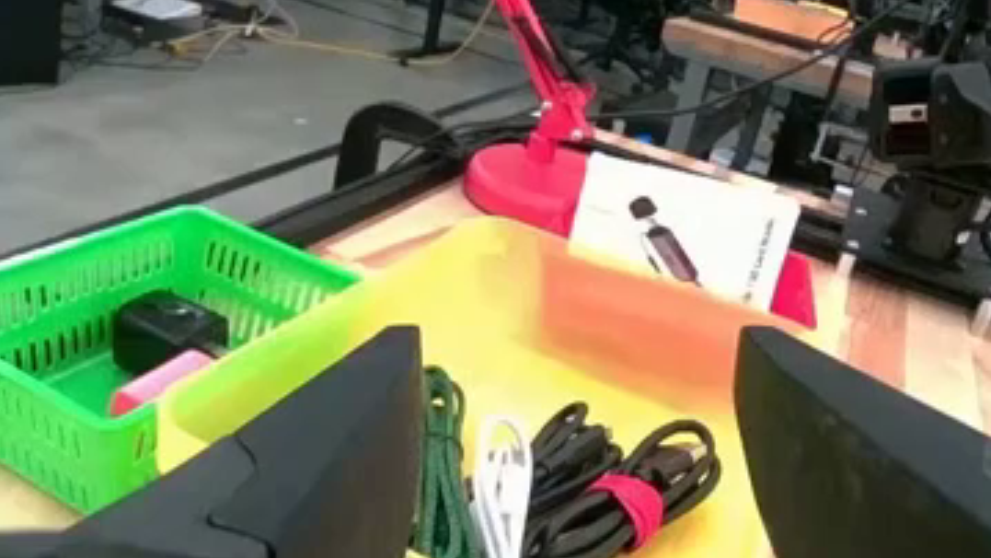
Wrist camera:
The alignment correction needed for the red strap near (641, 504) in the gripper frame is 43 millimeters to the right and 168 millimeters down.
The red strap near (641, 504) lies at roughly 345 millimeters from the camera.
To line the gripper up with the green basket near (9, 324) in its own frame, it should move 209 millimeters to the left and 108 millimeters down.
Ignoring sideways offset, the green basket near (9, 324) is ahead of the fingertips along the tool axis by 223 millimeters.
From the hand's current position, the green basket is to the left.
